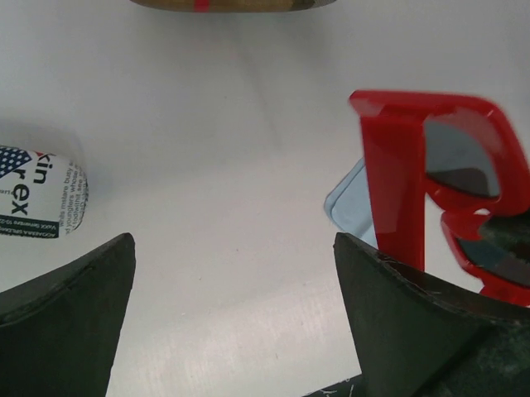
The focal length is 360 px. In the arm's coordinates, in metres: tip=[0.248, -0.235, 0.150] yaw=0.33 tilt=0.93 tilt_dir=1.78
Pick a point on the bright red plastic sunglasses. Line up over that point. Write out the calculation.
Bright red plastic sunglasses: pixel (399, 165)
Going straight down, the gripper lands at: (209, 229)
Error right in the image ≈ 0.037 m
Error up in the image ≈ 0.024 m
Image right, in the arm's axes = (cos(yaw), sin(yaw)) = (cos(0.33), sin(0.33)) = (0.946, 0.324)
Image up, in the arm's axes = (-sin(yaw), cos(yaw)) = (-0.324, 0.946)
Move = error right × image right + error up × image up = 0.037 × (0.946, 0.324) + 0.024 × (-0.324, 0.946) = (0.027, 0.035) m
New position = tip + move = (0.248, -0.235) + (0.027, 0.035) = (0.275, -0.200) m
Distance to move = √(0.027² + 0.035²) = 0.044 m
Lined up to begin with (within 0.02 m)? 0.044 ≥ 0.02, so no
